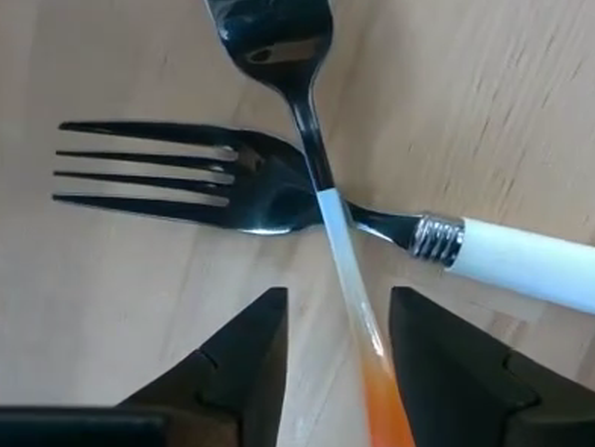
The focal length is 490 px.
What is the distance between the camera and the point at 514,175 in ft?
0.366

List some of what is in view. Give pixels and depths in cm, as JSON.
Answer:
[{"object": "white-handled fork", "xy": [571, 268], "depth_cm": 11.3}]

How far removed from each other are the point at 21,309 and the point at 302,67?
0.324ft

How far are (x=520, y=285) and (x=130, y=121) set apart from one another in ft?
0.326

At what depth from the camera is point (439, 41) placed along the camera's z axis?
10.3 centimetres

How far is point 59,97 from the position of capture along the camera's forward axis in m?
0.111

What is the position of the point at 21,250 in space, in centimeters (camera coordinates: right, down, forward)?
(-7.0, 0.7, 12.5)

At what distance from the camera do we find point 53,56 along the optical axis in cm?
10.8

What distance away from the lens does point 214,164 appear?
0.371ft

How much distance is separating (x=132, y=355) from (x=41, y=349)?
0.084 ft

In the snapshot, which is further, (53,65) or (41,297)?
(41,297)

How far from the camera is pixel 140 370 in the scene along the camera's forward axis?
136 millimetres

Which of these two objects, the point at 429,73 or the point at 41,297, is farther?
the point at 41,297

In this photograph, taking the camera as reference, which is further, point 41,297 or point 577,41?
point 41,297

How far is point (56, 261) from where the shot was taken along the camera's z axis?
126 mm

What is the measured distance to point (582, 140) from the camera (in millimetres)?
108

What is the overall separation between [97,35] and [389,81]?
6.4 cm

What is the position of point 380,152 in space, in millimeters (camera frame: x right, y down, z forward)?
(19, -16, 111)
